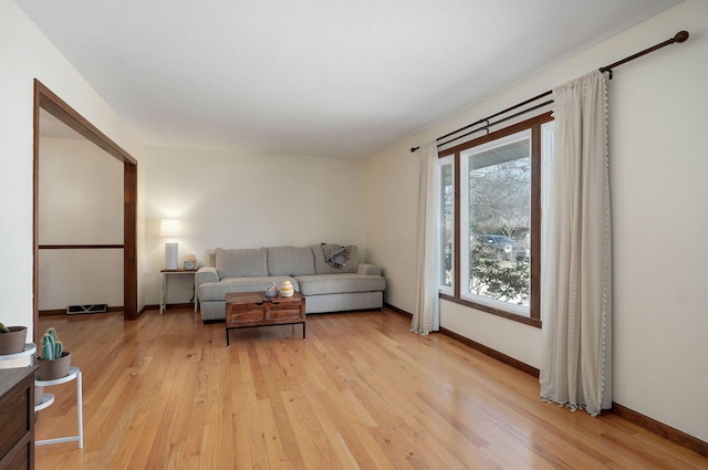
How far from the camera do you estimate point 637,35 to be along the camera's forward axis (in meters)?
2.33

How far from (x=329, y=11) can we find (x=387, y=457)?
97.6 inches

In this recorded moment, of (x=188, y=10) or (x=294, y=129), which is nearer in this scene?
(x=188, y=10)

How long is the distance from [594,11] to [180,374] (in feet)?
12.5

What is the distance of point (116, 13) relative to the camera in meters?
2.21

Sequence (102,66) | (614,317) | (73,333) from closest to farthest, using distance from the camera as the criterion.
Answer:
(614,317) < (102,66) < (73,333)

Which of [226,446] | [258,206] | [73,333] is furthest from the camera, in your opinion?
[258,206]

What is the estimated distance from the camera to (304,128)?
469 centimetres

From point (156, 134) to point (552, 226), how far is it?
4.82 meters

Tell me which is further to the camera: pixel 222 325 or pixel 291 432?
pixel 222 325

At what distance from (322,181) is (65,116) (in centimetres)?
394

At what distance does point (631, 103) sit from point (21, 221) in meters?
3.81

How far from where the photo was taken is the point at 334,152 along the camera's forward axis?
6.05m

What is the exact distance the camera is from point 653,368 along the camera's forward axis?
223 centimetres

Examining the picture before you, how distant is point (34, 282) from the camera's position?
242 centimetres

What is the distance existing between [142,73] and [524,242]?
138 inches

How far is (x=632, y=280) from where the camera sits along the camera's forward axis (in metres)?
2.35

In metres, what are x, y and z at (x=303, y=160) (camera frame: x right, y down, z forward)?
(-0.86, -1.26, 6.41)

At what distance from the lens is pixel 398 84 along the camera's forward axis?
328 centimetres

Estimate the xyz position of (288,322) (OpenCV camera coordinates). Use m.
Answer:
(-0.72, 0.95, 4.09)

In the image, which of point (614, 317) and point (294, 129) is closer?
point (614, 317)

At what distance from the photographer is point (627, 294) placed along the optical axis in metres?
2.37

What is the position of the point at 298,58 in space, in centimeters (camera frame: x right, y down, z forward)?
(-41, -131, 277)
